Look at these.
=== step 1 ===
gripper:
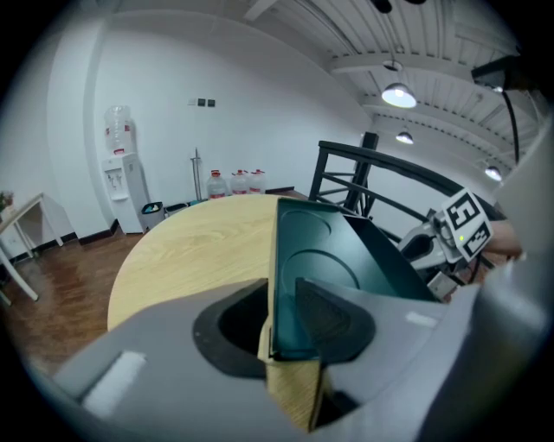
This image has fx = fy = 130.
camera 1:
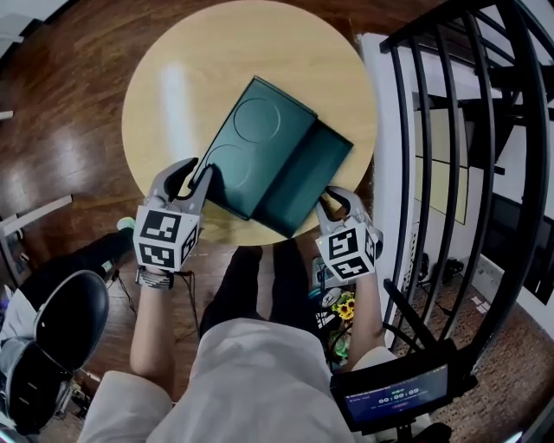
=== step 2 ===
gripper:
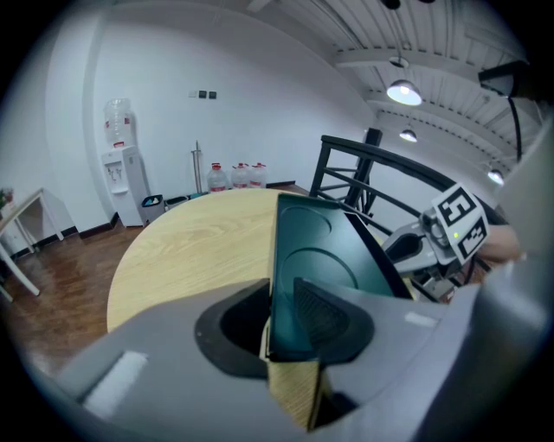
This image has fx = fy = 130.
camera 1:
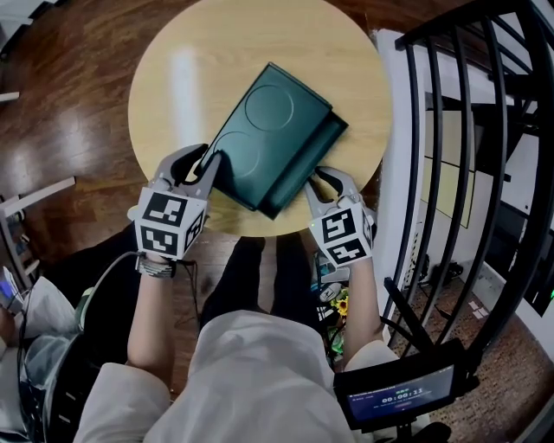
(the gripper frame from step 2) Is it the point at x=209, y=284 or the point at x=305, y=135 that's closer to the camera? The point at x=209, y=284
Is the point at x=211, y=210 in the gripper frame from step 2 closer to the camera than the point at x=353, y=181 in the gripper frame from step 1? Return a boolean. True
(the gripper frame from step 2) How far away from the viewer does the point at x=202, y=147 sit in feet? 4.3 feet
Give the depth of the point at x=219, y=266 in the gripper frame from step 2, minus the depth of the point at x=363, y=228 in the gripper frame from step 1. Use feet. -0.3 feet
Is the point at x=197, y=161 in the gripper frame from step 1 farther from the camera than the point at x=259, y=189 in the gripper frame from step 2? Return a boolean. True
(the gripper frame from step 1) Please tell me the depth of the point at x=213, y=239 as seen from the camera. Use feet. 0.8 feet
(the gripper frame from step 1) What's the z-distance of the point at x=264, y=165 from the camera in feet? 6.6 feet
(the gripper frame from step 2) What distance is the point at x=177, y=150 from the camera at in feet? 3.8 feet
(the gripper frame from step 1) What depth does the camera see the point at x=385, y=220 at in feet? 12.7 feet
